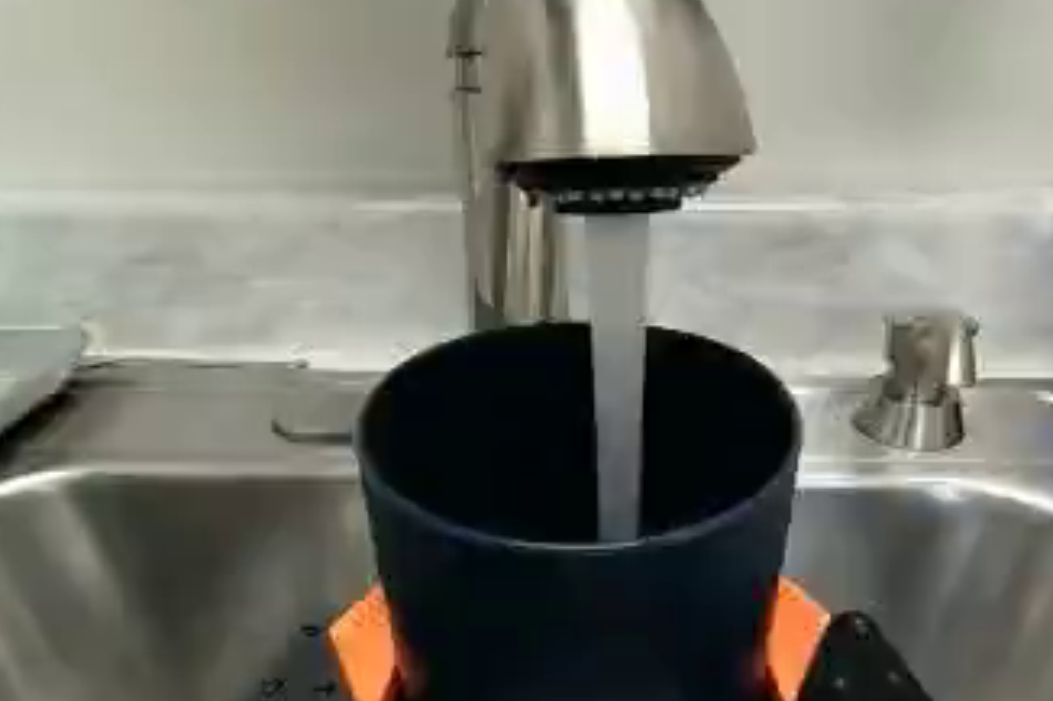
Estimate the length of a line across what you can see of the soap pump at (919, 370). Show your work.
Actual size ≈ 6.7 cm
Endpoints: (904, 450), (932, 310)
Size in the image = √((932 − 904)² + (450 − 310)²) = 143 px
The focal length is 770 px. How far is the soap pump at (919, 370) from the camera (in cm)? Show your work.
Depth = focal length × actual size / size in the image = 770 × 6.7 / 143 = 36.1 cm
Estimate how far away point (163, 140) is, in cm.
43.8
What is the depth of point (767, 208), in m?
0.423
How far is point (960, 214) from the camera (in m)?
0.416
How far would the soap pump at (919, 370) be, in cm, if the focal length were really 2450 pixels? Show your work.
Depth = focal length × actual size / size in the image = 2450 × 6.7 / 143 = 114.8 cm
